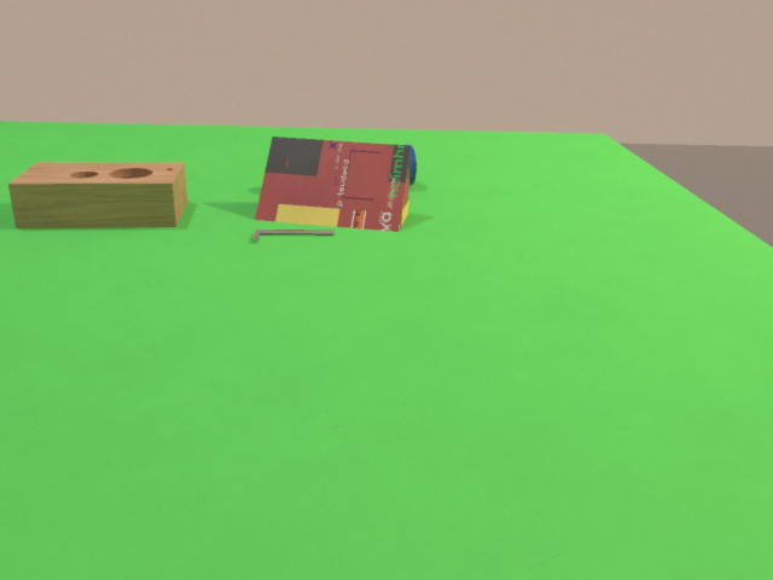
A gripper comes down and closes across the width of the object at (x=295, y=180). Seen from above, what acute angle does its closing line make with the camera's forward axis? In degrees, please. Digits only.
10
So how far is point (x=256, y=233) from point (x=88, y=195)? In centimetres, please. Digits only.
15
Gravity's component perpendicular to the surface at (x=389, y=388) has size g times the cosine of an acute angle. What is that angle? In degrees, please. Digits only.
0
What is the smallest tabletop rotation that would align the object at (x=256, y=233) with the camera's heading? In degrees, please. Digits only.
86
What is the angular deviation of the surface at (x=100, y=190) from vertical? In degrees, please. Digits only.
1
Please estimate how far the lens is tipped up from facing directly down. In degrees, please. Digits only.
67
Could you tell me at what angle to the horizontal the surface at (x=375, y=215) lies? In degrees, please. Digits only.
48
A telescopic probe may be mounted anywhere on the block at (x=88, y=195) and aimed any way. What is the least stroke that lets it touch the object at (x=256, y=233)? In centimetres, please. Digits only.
7
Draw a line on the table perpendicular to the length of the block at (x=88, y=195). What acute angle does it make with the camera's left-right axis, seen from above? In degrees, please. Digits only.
83
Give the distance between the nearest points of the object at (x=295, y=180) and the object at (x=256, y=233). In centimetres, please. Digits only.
2
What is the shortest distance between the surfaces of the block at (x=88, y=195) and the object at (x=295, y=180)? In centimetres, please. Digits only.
7
